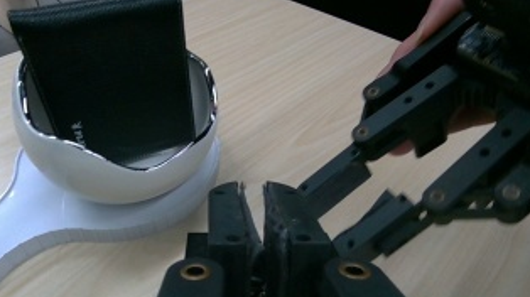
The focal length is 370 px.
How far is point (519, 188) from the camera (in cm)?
12.8
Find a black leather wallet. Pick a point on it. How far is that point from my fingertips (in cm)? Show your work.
Where the fingertips would meet: pixel (253, 211), depth ≈ 11.4 cm
Black leather wallet: pixel (102, 46), depth ≈ 21.6 cm
Forward = object depth - fingertip depth = 21.6 - 11.4 = 10.2 cm
Right of the fingertips ≈ -8.1 cm
Down from the fingertips ≈ -9.1 cm
Distance = sqrt(forward^2 + right^2 + down^2) = sqrt(10.2^2 + (-8.1)^2 + (-9.1)^2) = 15.9 cm
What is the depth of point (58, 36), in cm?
20.2
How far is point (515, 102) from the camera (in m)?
0.14
